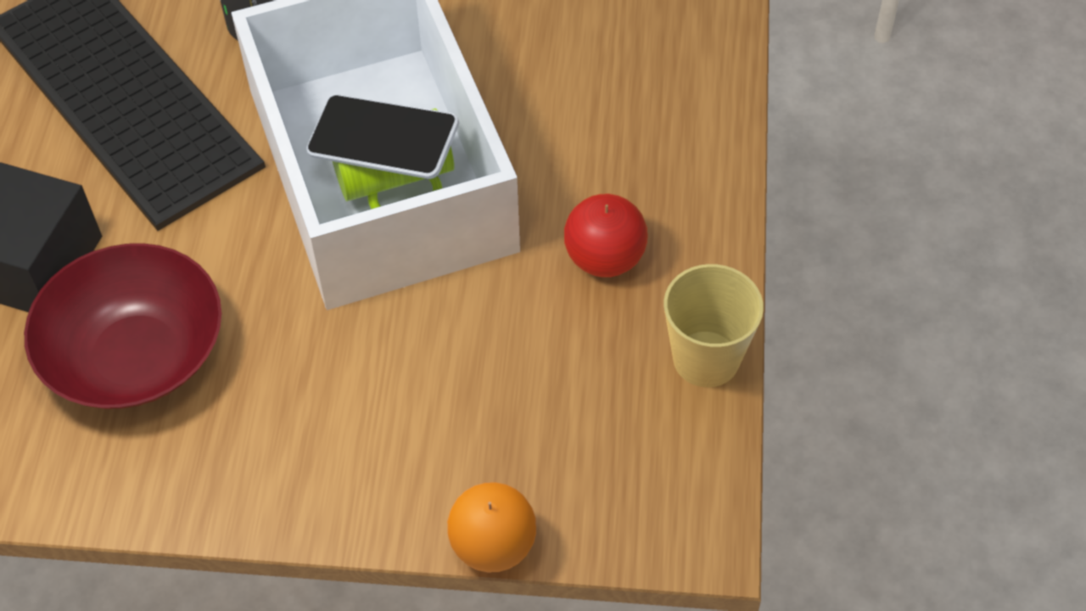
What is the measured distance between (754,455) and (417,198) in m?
0.391

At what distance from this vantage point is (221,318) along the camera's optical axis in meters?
1.529

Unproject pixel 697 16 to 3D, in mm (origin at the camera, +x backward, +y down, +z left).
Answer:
(-1805, -318, -171)

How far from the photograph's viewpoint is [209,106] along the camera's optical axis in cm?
172.3

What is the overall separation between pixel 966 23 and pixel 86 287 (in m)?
1.859

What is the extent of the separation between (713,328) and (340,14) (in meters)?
0.509

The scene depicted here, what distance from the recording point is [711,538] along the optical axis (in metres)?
1.455

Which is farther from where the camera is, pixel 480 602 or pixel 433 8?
pixel 480 602

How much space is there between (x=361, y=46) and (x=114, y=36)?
275mm

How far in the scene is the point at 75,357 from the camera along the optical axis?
1557 mm

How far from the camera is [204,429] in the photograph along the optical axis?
1.523 m

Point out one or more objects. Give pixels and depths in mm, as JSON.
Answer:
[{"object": "keyboard", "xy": [129, 103], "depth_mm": 1722}, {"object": "phone", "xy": [383, 136], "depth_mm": 1575}]

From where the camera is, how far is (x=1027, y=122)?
278.9 centimetres

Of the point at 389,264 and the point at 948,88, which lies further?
the point at 948,88

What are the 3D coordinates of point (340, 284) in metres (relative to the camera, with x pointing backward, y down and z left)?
(-1.569, -0.020, 0.194)

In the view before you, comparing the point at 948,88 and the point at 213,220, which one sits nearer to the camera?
the point at 213,220

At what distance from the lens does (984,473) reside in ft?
7.937

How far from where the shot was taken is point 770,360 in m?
2.532
